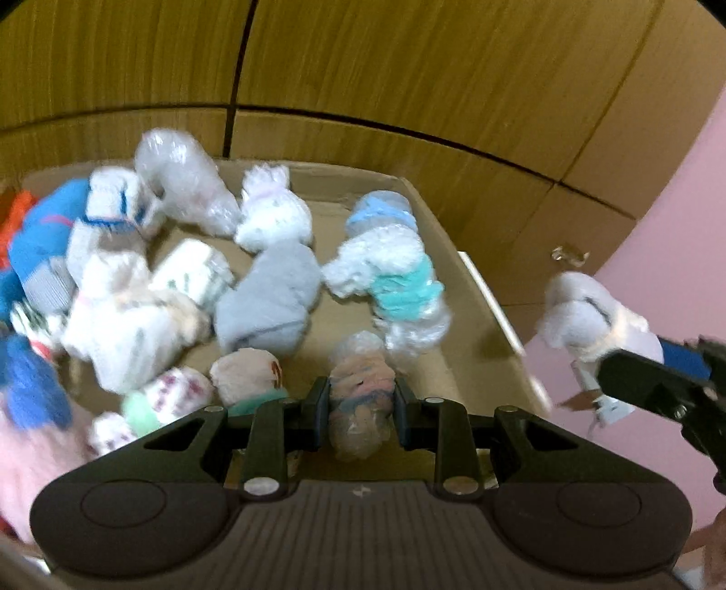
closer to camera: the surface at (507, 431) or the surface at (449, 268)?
The surface at (507, 431)

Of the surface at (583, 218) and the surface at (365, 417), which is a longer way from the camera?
The surface at (583, 218)

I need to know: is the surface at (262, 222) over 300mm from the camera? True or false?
False

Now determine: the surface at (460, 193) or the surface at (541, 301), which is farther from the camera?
The surface at (541, 301)

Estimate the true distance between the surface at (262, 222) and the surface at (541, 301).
516mm

